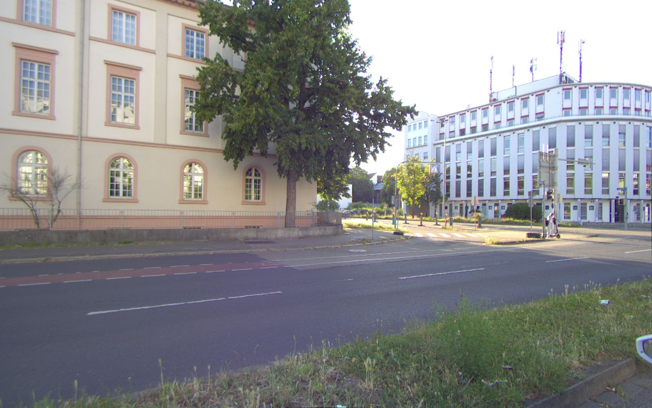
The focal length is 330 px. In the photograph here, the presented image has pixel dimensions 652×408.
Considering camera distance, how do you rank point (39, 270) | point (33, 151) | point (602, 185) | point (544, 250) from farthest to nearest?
1. point (602, 185)
2. point (33, 151)
3. point (544, 250)
4. point (39, 270)

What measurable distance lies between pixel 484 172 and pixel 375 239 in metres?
52.7

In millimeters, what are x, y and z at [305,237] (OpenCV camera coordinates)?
(-1208, 1556, 17670)

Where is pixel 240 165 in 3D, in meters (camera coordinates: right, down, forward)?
(-5.40, -2.43, 20.55)

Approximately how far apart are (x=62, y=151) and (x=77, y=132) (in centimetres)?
108

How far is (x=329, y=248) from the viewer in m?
14.4

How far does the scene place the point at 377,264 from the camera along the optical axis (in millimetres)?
9220

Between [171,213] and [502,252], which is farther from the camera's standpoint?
[171,213]

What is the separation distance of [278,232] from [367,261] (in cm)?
820

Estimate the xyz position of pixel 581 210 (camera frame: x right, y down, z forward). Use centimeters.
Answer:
(4058, 60, 5369)

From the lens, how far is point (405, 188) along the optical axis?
54264 mm

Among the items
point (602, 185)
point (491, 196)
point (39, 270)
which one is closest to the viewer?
point (39, 270)

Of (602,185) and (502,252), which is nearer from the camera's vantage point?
(502,252)

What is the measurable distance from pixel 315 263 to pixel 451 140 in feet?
217

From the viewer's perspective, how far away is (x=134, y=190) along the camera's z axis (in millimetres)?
17780

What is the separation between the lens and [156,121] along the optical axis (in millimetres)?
18260

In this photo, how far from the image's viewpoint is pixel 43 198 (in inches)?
627

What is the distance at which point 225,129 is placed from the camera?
1569cm

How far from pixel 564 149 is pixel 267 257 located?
192ft

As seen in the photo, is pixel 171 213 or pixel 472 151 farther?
pixel 472 151

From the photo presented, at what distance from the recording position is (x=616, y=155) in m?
52.1

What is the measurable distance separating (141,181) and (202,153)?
3.55m

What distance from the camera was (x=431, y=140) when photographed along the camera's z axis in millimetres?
72132
